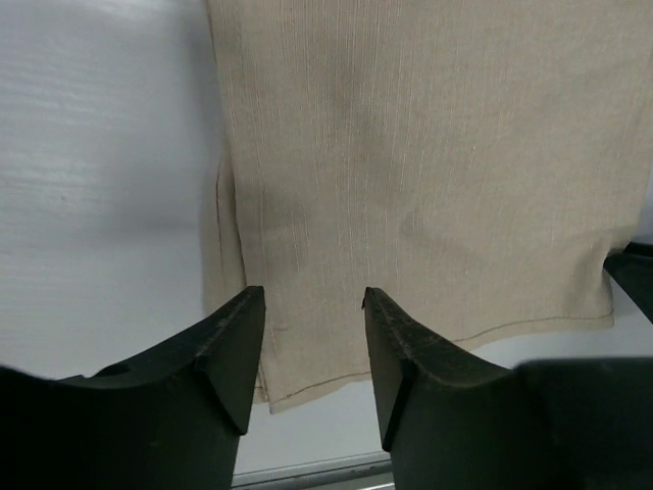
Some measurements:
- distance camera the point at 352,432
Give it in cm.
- ~27.3 centimetres
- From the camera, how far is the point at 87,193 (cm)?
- ~15.3 centimetres
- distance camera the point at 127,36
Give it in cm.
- ~13.6 centimetres
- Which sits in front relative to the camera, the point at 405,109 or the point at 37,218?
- The point at 37,218
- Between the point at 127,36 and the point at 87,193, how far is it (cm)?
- ~6.0 centimetres
